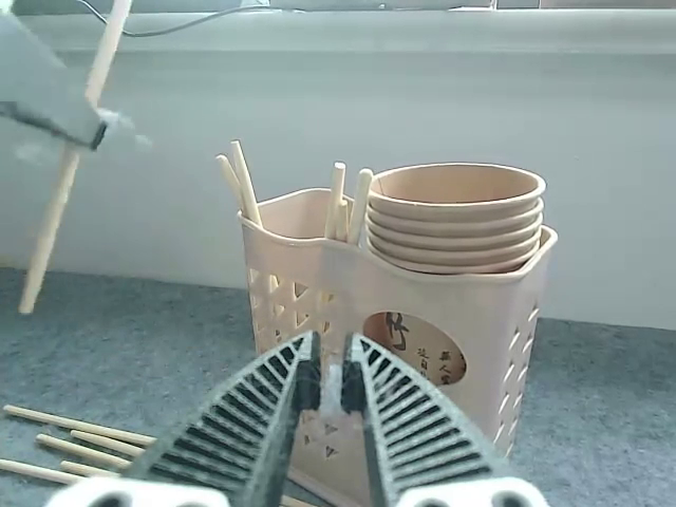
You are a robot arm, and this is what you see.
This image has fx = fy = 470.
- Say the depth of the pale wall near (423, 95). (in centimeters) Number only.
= 42.3
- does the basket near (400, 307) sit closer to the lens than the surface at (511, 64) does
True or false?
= True
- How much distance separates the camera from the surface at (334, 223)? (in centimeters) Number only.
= 20.6
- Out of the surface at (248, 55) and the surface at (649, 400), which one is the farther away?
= surface at (248, 55)
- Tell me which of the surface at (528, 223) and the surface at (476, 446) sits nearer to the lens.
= surface at (476, 446)
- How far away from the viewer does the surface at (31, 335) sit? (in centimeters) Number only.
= 43.8
